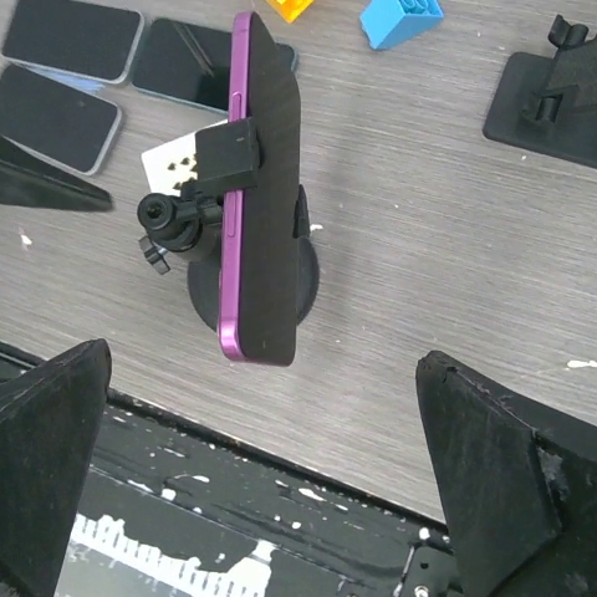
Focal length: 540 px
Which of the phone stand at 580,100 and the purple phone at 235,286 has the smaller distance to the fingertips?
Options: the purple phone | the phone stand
the purple phone
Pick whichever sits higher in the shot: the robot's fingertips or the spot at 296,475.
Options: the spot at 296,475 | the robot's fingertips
the robot's fingertips
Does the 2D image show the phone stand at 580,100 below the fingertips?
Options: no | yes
no
